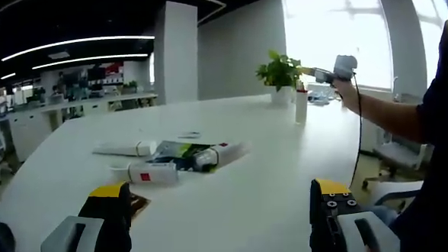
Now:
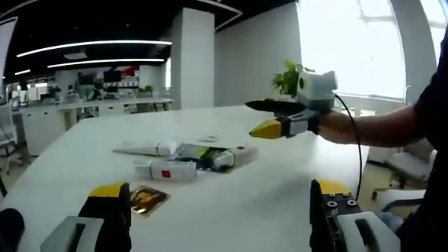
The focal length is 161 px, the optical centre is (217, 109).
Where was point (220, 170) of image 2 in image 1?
[203, 170]
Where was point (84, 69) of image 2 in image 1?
[68, 68]
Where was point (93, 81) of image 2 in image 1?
[77, 80]
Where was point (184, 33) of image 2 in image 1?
[166, 27]
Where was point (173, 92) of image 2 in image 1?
[157, 87]
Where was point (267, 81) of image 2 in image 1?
[251, 72]
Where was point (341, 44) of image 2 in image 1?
[327, 35]
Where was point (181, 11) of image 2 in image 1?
[164, 4]
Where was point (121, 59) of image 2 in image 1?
[105, 55]
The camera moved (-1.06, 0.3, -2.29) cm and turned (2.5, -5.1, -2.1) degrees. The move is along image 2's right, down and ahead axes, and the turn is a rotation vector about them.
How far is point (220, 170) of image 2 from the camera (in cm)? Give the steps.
Same point in image 1: (203, 170)
Lens distortion: small
With the camera's turn undone = (203, 170) rotated by (-2.5, 5.1, 2.1) degrees = (215, 178)
Disparity in y = 178 - 170 = 8 px, too small to triangulate
Depth by eye ~ 30.2 cm
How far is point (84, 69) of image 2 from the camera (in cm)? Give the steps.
Same point in image 1: (68, 68)
Lens distortion: too large to triangulate
Depth by eye ~ 442.8 cm
